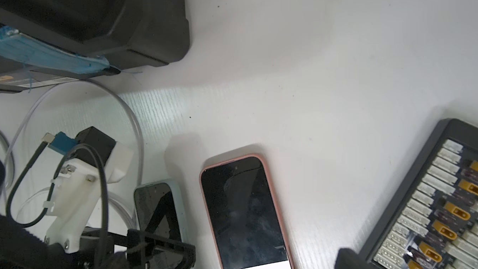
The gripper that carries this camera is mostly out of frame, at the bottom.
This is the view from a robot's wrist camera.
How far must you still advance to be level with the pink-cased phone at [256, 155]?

Roughly 5.4 in

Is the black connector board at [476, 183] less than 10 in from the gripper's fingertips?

Yep

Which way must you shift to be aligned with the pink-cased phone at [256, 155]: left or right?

Right

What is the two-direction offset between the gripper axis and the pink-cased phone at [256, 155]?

0.9 in right and 1.4 in down

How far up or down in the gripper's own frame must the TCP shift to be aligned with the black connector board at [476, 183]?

0.8 in down

